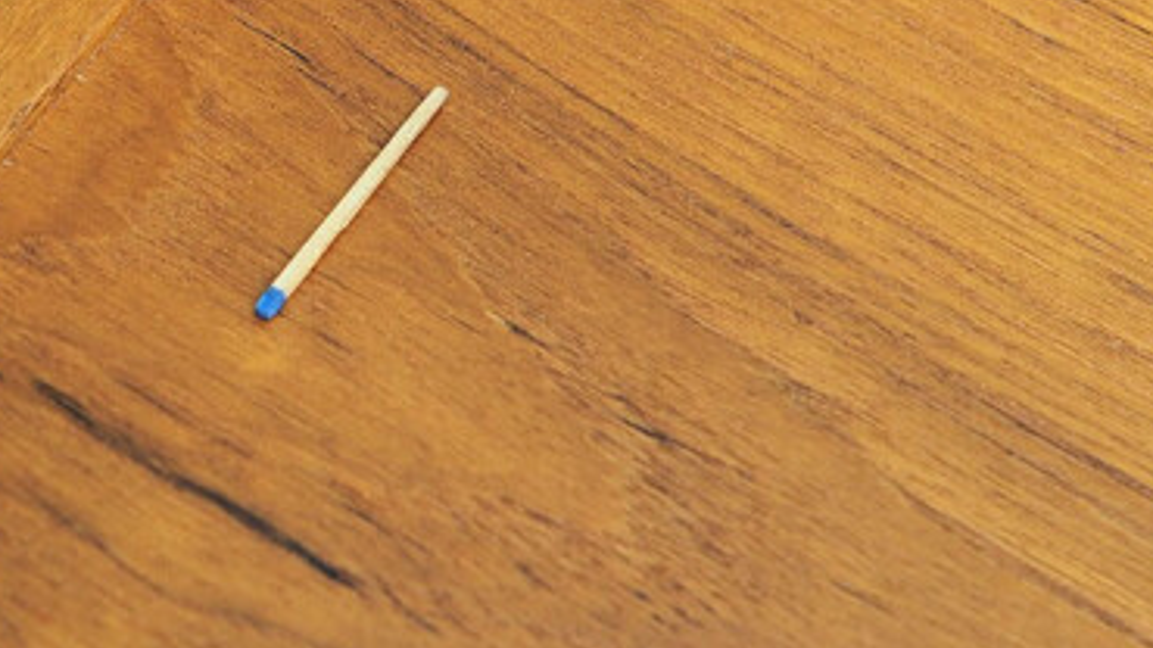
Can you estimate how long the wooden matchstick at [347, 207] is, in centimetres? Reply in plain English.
Somewhere around 4.1 centimetres.
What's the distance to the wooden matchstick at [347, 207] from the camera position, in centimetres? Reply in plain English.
It's about 38.0 centimetres away.
